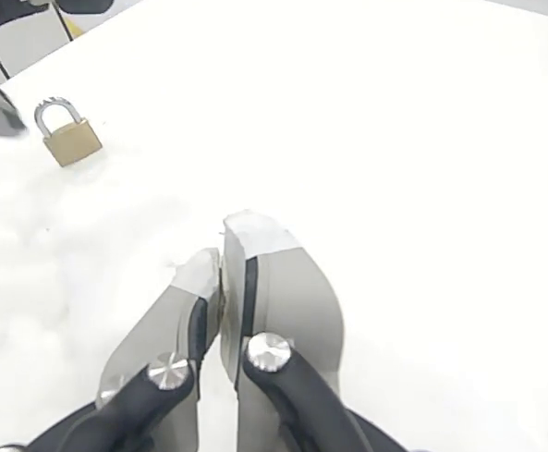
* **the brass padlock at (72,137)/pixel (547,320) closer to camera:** pixel (547,320)
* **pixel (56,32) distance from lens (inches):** 86.0
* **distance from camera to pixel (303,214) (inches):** 12.3
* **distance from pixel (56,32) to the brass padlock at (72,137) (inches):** 87.1
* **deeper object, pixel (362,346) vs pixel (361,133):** pixel (361,133)
